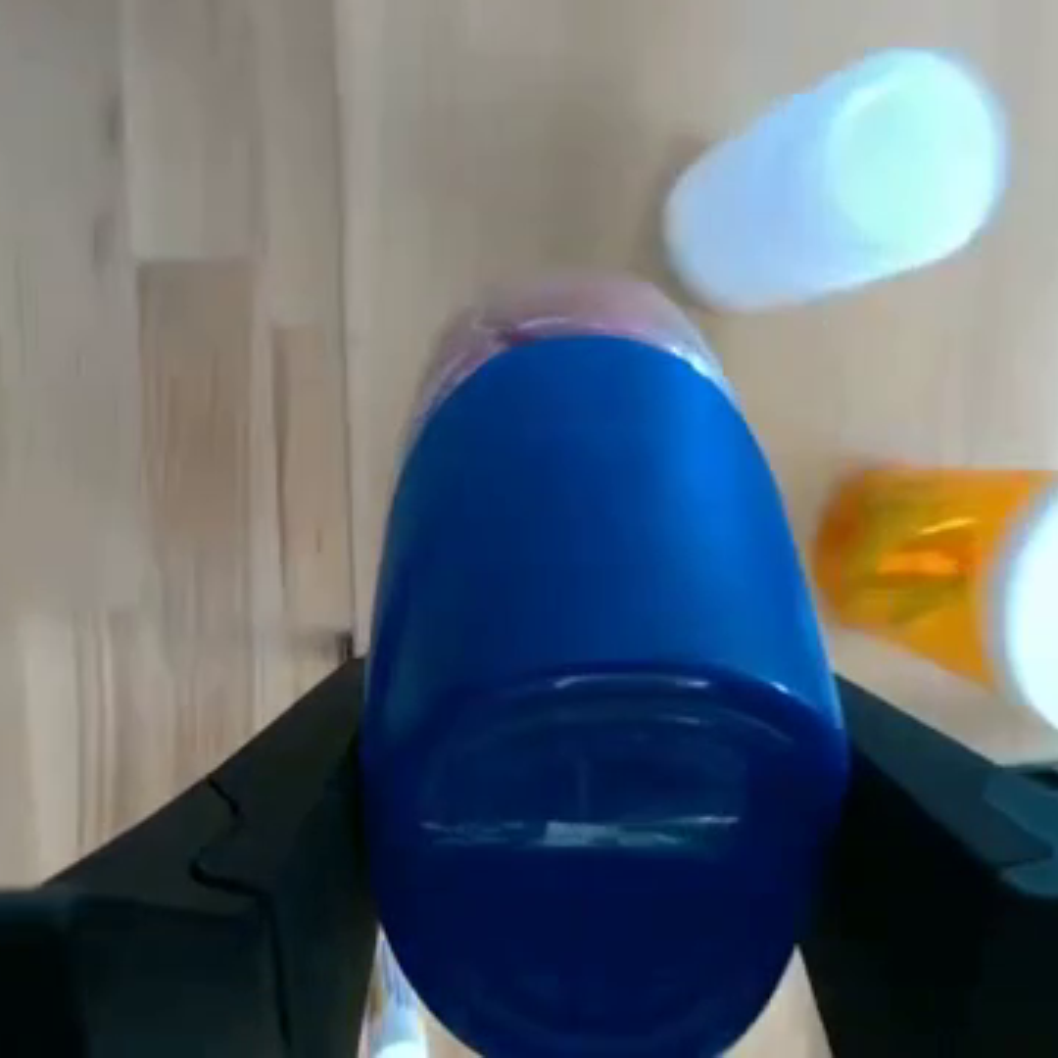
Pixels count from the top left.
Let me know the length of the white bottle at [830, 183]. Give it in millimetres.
65 millimetres
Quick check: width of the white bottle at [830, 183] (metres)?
0.03 metres
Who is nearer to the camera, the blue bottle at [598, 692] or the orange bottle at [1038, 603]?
the blue bottle
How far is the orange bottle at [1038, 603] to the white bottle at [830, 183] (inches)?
3 inches
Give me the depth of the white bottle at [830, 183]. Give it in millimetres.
142 millimetres
